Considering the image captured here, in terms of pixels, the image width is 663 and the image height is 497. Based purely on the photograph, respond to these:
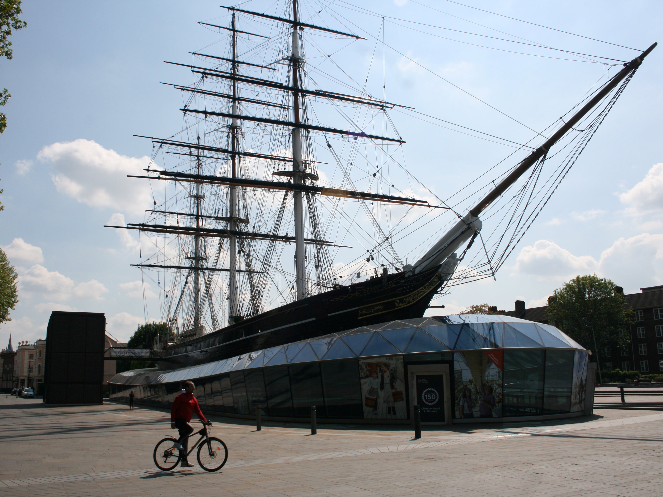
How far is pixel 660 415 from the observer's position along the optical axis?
15263 millimetres

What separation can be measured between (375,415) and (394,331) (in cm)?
273

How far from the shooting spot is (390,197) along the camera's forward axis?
109 ft

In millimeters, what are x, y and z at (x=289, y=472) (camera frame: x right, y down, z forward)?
(-661, 3535, 7616)

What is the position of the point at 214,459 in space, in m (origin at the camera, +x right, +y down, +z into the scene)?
(-1.97, 3.54, 8.07)

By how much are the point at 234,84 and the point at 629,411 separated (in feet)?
134

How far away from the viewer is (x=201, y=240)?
55.6 meters

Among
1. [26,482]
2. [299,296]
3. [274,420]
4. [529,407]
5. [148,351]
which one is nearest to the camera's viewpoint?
[26,482]

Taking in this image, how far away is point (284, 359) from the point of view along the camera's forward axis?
18.2m

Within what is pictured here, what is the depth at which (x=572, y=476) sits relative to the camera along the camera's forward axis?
21.3 ft

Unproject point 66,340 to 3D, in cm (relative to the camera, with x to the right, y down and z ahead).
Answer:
(-1827, 635, 3286)

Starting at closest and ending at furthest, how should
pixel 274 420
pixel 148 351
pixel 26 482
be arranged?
pixel 26 482 < pixel 274 420 < pixel 148 351

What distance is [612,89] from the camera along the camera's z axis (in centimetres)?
1650

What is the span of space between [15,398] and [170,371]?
32.8 m

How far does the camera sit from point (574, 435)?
36.0ft

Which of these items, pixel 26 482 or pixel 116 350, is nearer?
pixel 26 482

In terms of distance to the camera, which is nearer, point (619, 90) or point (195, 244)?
point (619, 90)

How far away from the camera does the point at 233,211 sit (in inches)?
1798

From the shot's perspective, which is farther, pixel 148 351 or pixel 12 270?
pixel 148 351

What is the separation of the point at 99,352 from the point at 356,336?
2469cm

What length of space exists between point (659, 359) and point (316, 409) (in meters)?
55.3

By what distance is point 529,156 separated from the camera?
1787cm

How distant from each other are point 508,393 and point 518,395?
36 cm
